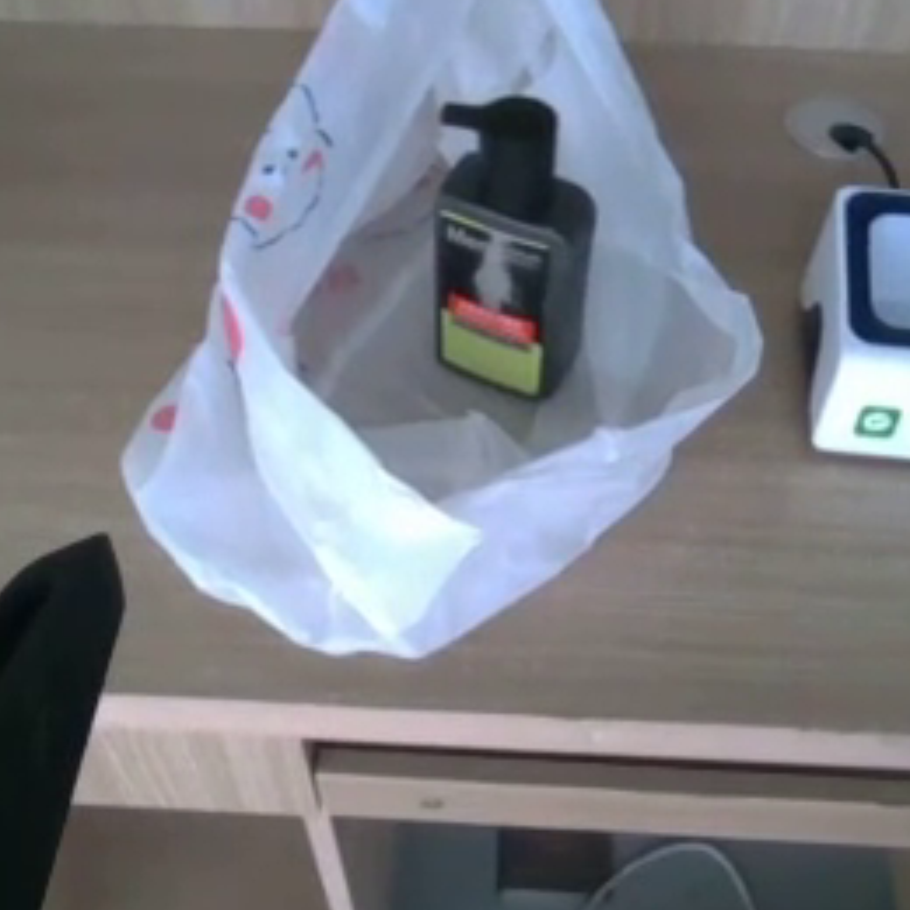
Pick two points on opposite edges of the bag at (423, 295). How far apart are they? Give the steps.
Real span: about 18.8 cm
Endpoints: (239, 193), (680, 438)
Span in pixels = sqrt((680 - 239)^2 + (438 - 193)^2) = 504 px
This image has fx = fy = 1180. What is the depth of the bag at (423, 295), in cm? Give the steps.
Depth = focal length * real span / span in pixels = 1180 * 18.8 / 504 = 44.0 cm
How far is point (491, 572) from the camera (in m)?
0.449
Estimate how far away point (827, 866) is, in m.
1.163
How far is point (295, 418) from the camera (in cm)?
41.1
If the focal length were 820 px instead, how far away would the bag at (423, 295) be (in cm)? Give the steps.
Depth = focal length * real span / span in pixels = 820 * 18.8 / 504 = 30.6 cm
